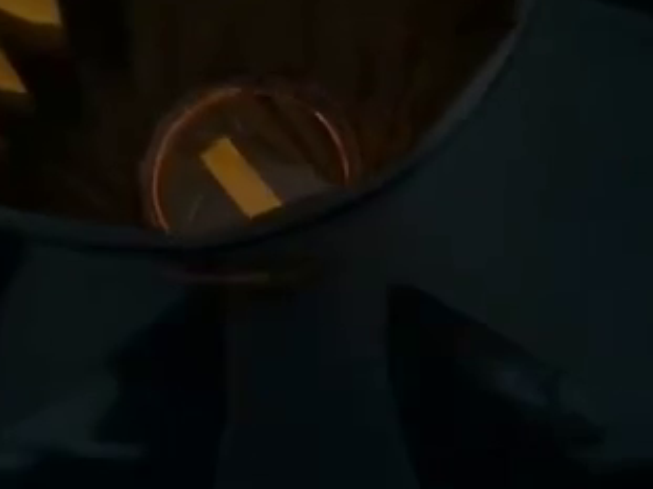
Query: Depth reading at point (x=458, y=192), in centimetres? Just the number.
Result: 18.1
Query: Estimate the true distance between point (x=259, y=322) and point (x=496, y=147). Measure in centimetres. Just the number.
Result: 7.7
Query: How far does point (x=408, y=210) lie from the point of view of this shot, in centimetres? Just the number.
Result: 17.9
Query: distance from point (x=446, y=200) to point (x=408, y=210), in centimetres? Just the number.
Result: 1.0
